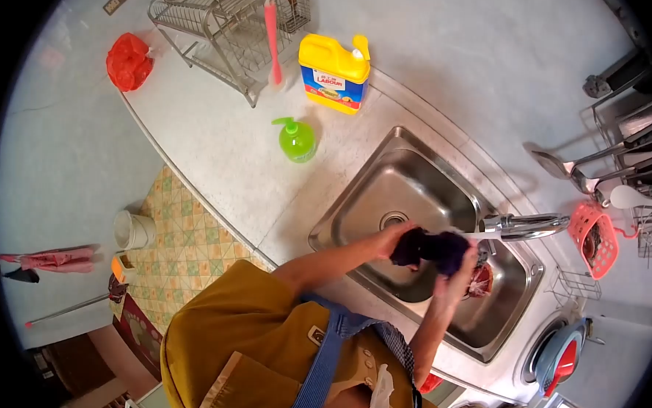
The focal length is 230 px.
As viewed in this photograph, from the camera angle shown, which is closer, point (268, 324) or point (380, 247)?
point (268, 324)

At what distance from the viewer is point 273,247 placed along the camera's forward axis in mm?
541

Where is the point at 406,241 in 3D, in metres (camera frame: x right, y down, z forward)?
(0.192, 0.091, 0.514)

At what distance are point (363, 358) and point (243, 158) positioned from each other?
0.530 metres

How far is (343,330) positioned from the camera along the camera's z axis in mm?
251

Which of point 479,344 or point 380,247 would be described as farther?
point 479,344

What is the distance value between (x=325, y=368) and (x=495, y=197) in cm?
63.0

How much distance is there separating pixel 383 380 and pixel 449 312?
21.5 centimetres

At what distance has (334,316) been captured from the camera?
0.265 m

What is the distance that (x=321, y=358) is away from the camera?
18.3 centimetres

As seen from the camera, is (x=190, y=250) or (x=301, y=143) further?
(x=190, y=250)

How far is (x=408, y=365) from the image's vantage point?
9.43 inches

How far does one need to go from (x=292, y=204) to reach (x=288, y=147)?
139mm

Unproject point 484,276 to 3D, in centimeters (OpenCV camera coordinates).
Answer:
(59.5, 27.4, 66.5)

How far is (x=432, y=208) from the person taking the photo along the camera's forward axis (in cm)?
72.1

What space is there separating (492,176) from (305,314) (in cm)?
60.1

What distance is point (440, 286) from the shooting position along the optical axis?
0.356 metres

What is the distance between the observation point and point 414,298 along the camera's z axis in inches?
24.06

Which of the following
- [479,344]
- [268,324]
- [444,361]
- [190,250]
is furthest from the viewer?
[190,250]

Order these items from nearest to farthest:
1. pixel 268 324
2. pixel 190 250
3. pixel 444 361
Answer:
pixel 268 324 → pixel 444 361 → pixel 190 250

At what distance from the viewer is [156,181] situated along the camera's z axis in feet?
4.834

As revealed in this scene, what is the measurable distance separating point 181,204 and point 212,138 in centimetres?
114.7

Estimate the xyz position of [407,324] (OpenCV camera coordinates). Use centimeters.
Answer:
(20.7, 31.2, 49.6)
